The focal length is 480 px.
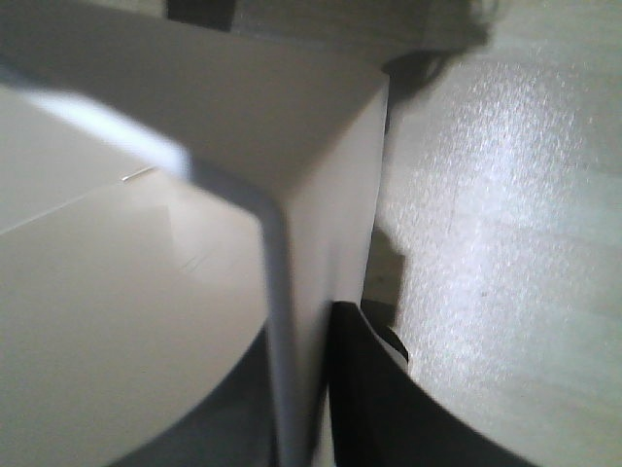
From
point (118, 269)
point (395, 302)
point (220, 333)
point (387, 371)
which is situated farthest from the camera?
point (395, 302)

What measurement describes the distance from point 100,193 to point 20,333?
197 millimetres

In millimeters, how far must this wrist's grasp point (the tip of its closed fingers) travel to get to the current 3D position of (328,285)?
14

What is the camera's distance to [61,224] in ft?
1.284

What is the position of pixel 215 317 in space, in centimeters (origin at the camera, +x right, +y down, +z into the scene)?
(-6.7, 6.9, 33.4)

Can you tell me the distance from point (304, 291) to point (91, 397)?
0.207 metres

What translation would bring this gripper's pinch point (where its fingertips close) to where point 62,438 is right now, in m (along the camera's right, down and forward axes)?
(-0.116, 0.073, 0.106)

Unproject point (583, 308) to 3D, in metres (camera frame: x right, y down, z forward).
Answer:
(0.383, 0.129, 0.687)

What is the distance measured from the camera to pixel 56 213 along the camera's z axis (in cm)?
39.7

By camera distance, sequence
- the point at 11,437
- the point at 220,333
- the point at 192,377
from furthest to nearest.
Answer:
the point at 220,333 → the point at 192,377 → the point at 11,437

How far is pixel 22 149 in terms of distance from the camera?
341 mm

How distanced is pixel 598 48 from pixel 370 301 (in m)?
0.475

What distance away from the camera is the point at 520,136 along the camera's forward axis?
0.683 m

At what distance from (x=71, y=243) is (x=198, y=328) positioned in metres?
0.137

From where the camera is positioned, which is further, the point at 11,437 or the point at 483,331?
the point at 483,331

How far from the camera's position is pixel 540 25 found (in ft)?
2.170

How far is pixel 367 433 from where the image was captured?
6.7 centimetres

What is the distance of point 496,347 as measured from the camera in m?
0.727

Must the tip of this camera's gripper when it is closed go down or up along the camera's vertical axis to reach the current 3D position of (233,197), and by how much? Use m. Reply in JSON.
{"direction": "up", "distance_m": 0.033}

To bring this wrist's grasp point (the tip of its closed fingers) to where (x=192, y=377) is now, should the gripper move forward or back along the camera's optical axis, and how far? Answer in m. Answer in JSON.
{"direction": "forward", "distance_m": 0.147}

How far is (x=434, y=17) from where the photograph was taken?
0.694 metres

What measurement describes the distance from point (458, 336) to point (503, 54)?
41.5 centimetres

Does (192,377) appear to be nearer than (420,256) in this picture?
Yes

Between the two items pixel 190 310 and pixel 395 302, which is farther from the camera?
pixel 395 302

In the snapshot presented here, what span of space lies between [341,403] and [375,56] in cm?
70.8

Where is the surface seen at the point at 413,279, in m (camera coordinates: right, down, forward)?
(0.158, 0.096, 0.748)

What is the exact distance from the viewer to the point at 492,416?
2.435 feet
